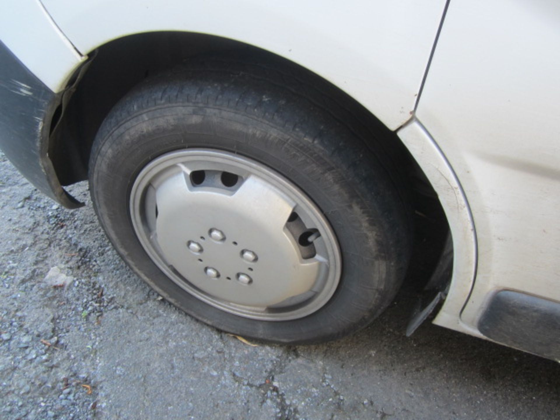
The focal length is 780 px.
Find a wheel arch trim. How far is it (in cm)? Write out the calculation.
Position in the image: (454, 219)
Edges: (417, 120), (472, 335)
Span in the image = √((472 − 417)² + (335 − 120)²) = 222 px
Actual span ≈ 36.4 cm
Depth = focal length × actual span ÷ span in the image = 780 × 36.4 ÷ 222 = 127.9 cm
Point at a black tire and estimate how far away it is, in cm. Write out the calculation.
Position in the image: (275, 144)
Edges: (123, 99), (405, 267)
Span in the image = √((405 − 123)² + (267 − 99)²) = 328 px
Actual span ≈ 59.5 cm
Depth = focal length × actual span ÷ span in the image = 780 × 59.5 ÷ 328 = 141.5 cm
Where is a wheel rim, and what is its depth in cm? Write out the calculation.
Position in the image: (236, 234)
Edges: (136, 177), (333, 292)
Span in the image = √((333 − 136)² + (292 − 177)²) = 228 px
Actual span ≈ 43.9 cm
Depth = focal length × actual span ÷ span in the image = 780 × 43.9 ÷ 228 = 150.2 cm
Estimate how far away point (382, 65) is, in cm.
118.9
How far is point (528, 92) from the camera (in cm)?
114.0
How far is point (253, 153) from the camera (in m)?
1.389
